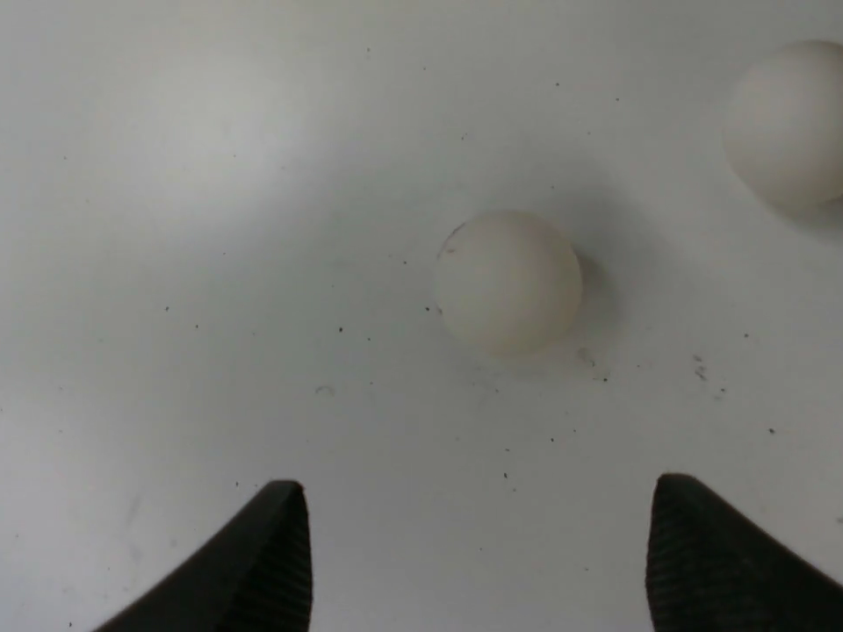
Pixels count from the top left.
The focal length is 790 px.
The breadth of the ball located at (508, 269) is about 4.2cm.
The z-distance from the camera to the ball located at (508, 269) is 21.3cm.
